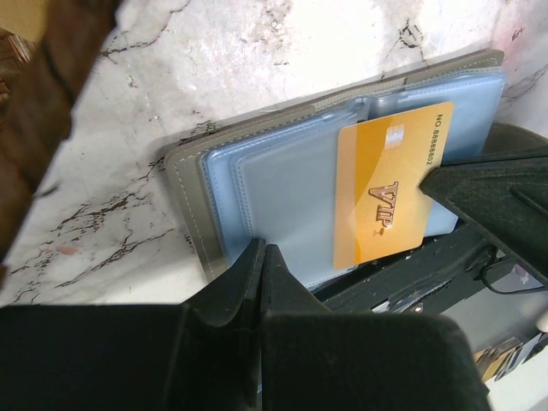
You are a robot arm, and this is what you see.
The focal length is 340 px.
Estimate the extra distance from the camera to the surface at (488, 312) compared with the surface at (184, 123). In inches, please. Number only. 11.4
Could you estimate how far the surface at (8, 152) is from the camera, in inches? Number only. 3.7
Need to know if the surface at (302, 247) is further from the camera than the surface at (264, 169). Write 1 for yes and 0 for no. 1
Does the surface at (424, 295) lie beyond 20 in of the camera? Write 1 for yes and 0 for no. 0
need distance the surface at (424, 295) to the surface at (184, 123)
In inches, please. Number only. 10.1
Find the depth of the surface at (312, 229). In inches, please. Number only. 6.2
